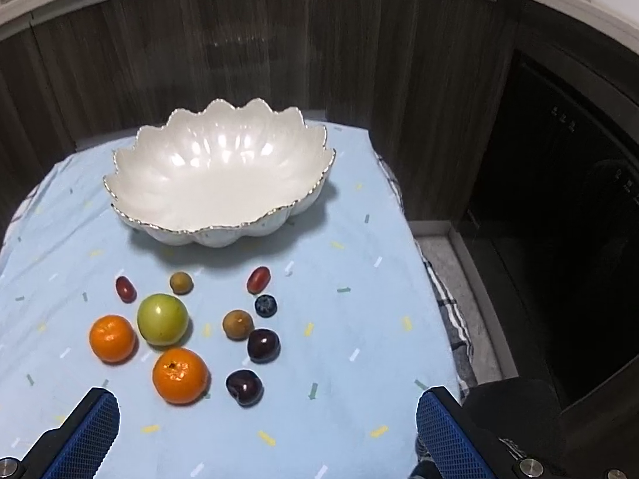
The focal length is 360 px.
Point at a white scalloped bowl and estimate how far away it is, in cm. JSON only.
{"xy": [223, 178], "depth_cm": 49.4}
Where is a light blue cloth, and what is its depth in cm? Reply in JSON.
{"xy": [321, 348], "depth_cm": 32.6}
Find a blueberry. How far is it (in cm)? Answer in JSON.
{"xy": [267, 304], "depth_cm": 34.9}
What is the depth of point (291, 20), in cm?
55.0
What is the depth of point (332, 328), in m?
0.339
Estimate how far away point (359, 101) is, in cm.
69.6
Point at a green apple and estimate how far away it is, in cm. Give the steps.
Pixel: (161, 318)
Edges: (136, 312), (187, 329)
Size in the image = sqrt((187 - 136)^2 + (329 - 312)^2) = 54 px
Physical size ≈ 5.0 cm
Distance from the camera = focal length * physical size / size in the image = 360 * 5.0 / 54 = 33.3 cm
